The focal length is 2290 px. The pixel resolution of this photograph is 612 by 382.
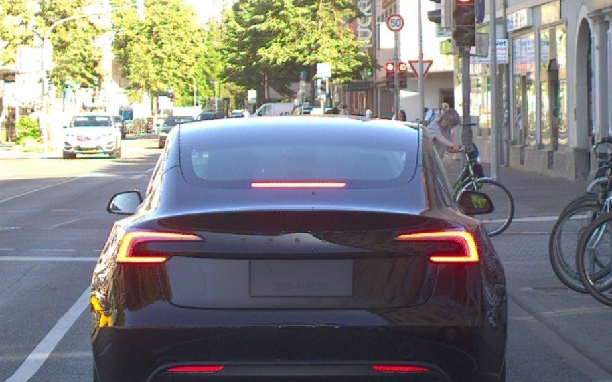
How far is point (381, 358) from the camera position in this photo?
952 cm

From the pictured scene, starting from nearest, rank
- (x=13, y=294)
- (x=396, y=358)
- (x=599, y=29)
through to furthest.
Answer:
(x=396, y=358) < (x=13, y=294) < (x=599, y=29)

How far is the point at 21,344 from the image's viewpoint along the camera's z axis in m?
14.7

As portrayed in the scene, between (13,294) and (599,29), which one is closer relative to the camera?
(13,294)

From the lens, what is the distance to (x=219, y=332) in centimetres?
952

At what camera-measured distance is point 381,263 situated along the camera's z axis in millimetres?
9492

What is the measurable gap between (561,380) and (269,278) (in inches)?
139

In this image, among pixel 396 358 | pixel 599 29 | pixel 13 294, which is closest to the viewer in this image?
pixel 396 358

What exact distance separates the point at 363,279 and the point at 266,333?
1.52 ft

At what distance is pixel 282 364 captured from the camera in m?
9.50

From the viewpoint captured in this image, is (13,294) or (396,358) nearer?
(396,358)

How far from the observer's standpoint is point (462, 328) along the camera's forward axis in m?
9.56

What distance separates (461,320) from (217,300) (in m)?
1.04

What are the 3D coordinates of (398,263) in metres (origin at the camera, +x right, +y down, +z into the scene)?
(0.38, 0.30, 9.50)

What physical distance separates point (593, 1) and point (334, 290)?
3829 centimetres

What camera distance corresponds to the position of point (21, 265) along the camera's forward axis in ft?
71.2

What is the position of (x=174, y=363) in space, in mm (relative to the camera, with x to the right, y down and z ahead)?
(-552, 719, 9627)

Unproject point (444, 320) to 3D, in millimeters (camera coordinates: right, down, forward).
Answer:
(579, 535, 9568)

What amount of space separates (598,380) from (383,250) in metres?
3.50

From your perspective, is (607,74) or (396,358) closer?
(396,358)

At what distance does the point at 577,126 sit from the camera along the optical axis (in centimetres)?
5268

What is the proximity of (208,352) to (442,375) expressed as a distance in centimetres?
98

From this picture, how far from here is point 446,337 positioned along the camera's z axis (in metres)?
9.51
